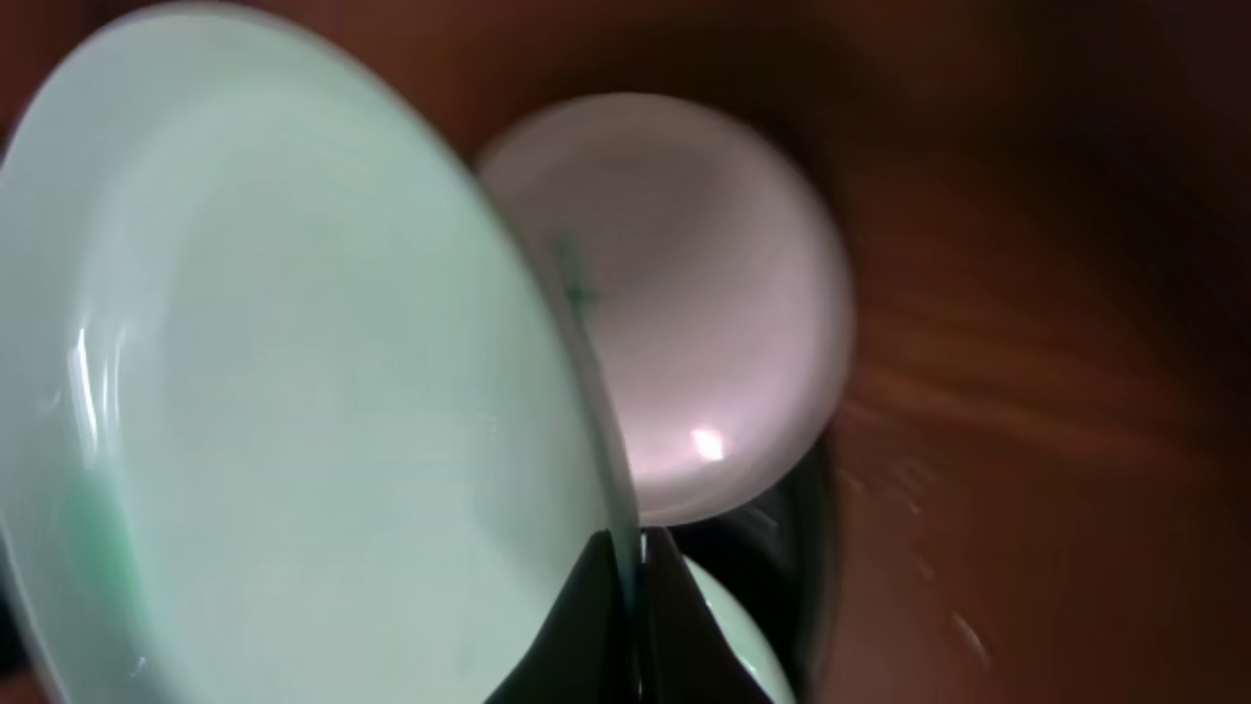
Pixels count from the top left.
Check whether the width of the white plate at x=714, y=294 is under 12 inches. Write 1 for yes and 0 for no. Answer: 1
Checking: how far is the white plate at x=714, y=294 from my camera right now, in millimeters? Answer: 288 millimeters, roughly.
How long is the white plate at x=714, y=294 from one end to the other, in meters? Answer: Best guess, 0.193 meters.
